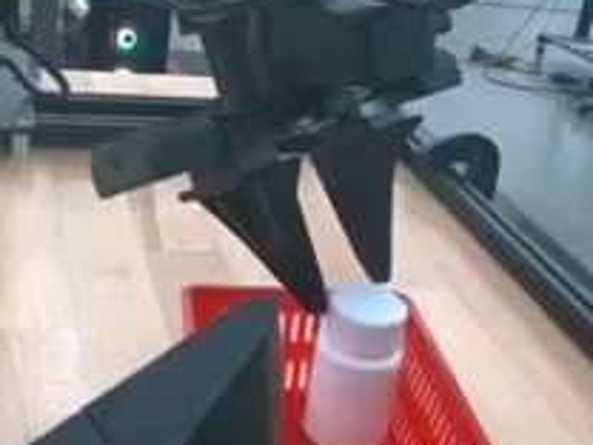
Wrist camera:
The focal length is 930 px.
the spot at (x=29, y=172)–the spot at (x=520, y=124) distance (cm): 348
the spot at (x=7, y=21) camera distance (cm): 67
camera range to the spot at (x=520, y=124) (cm): 393
the spot at (x=352, y=69) depth (from camera) (cm): 38
